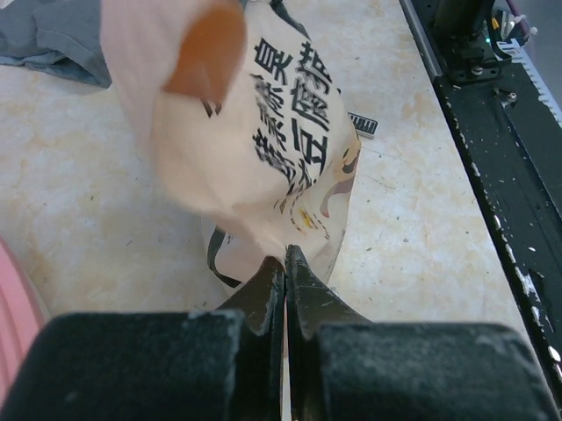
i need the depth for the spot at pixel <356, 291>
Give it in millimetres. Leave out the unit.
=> 316
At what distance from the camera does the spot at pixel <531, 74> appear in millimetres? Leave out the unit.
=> 432
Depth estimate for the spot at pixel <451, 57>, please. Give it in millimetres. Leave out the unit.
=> 437
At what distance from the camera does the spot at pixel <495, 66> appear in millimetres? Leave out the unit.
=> 429
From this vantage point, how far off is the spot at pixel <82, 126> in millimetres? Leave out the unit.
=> 410
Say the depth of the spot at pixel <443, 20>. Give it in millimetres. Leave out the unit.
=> 441
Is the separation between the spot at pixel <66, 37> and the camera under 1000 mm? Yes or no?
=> Yes
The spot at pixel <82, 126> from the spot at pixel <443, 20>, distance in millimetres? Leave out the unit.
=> 475
